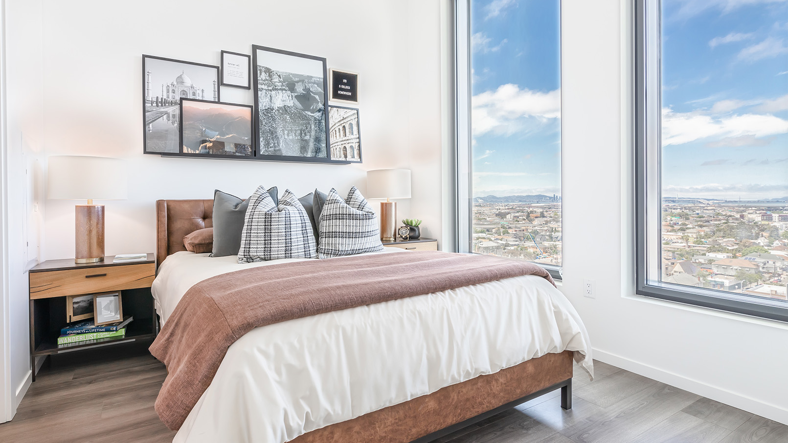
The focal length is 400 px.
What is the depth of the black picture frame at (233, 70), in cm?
333.0
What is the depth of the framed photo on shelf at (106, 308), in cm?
251.0
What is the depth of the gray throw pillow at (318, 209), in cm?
283.2
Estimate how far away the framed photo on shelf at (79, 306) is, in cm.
245.9
